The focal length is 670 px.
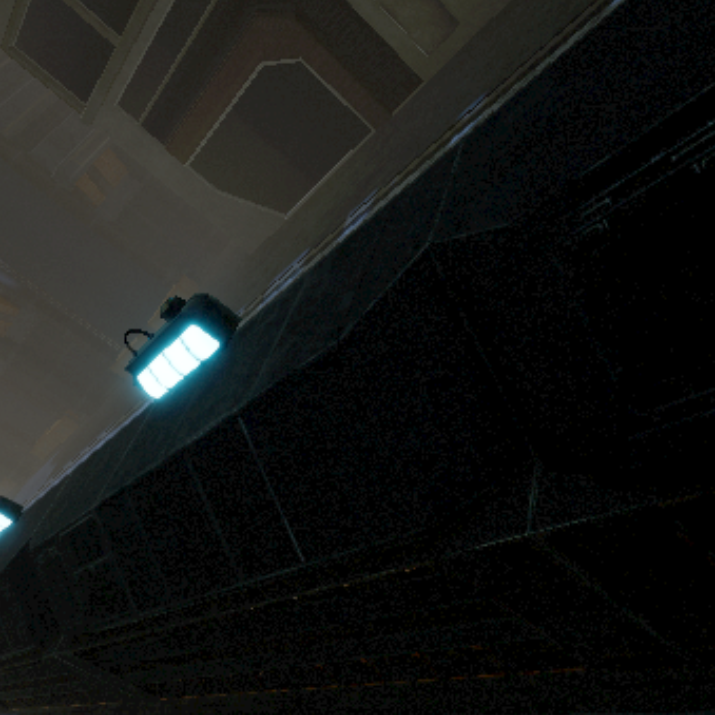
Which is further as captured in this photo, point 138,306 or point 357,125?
point 138,306

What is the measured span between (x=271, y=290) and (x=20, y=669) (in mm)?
9769

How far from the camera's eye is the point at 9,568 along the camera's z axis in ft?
23.1

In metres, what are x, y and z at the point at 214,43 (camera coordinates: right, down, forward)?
(-3.68, -7.87, 17.35)

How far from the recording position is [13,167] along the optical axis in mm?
25268

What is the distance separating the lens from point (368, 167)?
1575 centimetres

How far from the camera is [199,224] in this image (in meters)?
29.0

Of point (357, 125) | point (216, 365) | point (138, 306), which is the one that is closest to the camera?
point (216, 365)

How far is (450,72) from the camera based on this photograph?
15.1 m

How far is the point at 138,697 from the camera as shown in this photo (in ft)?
22.5

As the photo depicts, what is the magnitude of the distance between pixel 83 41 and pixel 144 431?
16.9 metres

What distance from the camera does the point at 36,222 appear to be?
2508cm

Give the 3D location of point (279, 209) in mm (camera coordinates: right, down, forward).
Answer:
(-2424, -4390, 20515)

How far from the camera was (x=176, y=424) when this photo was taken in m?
4.65

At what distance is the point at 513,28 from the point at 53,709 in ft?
45.5

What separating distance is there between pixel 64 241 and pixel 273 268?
1246cm

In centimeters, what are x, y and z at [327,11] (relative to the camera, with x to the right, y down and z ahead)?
(-75, -795, 1611)

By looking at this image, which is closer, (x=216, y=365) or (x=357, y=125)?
(x=216, y=365)

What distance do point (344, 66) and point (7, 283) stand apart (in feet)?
54.9

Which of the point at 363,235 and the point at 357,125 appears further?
the point at 357,125

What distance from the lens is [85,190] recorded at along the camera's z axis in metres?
25.9

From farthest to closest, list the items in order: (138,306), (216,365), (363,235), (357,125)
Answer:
(138,306), (357,125), (216,365), (363,235)

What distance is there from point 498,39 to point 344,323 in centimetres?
1228
